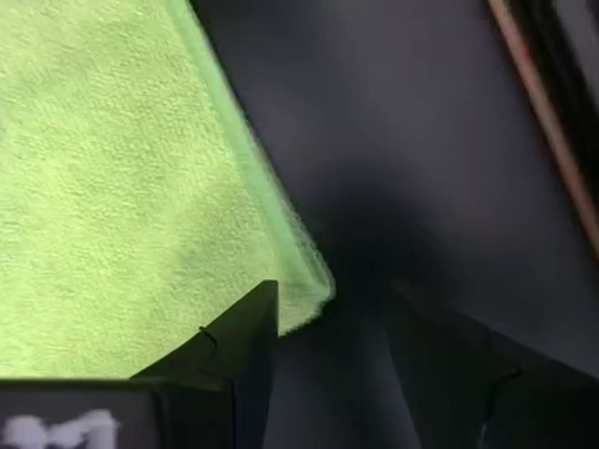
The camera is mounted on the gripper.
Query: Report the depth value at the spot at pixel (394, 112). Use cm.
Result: The depth is 12.4 cm.
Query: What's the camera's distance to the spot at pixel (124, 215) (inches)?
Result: Approximately 4.9 in.
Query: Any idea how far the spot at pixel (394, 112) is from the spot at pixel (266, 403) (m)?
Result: 0.089 m
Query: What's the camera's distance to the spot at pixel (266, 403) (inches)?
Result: Roughly 3.4 in from the viewpoint.
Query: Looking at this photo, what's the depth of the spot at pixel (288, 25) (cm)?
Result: 12.4 cm or so.
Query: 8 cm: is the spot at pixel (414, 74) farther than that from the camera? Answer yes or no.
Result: yes
